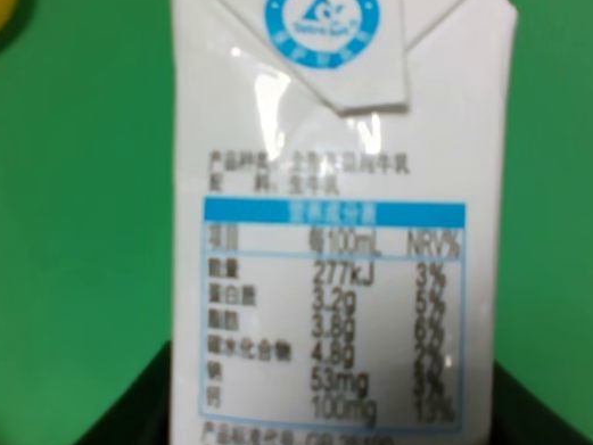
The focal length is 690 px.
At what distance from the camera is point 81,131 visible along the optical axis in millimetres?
299

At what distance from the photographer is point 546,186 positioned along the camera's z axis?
29.8cm

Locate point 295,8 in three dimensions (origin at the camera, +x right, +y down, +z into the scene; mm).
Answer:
(0, -25, 81)

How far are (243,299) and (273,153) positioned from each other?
1.8 cm

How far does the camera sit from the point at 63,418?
253 millimetres

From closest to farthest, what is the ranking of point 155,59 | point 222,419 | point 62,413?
point 222,419 → point 62,413 → point 155,59

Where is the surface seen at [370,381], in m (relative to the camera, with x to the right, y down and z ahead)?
(0.008, 0.018, 0.079)

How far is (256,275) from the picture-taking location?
0.080m

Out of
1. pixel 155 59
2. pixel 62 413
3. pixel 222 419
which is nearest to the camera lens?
pixel 222 419

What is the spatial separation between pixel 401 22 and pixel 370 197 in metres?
0.021

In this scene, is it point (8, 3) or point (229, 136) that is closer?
point (229, 136)

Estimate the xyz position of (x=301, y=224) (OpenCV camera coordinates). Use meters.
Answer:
(0.001, 0.000, 0.080)

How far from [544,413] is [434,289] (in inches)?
0.80

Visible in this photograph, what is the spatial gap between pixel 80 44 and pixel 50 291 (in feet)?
0.386

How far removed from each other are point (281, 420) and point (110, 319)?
0.678 feet

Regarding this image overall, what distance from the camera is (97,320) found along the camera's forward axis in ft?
0.886

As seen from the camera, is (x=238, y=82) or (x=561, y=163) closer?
(x=238, y=82)

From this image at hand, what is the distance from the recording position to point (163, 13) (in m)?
0.335

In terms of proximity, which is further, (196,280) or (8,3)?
(8,3)

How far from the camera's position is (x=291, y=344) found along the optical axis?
7.9 centimetres

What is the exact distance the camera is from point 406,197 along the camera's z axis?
0.263 feet

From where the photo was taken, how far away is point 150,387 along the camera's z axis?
88 mm
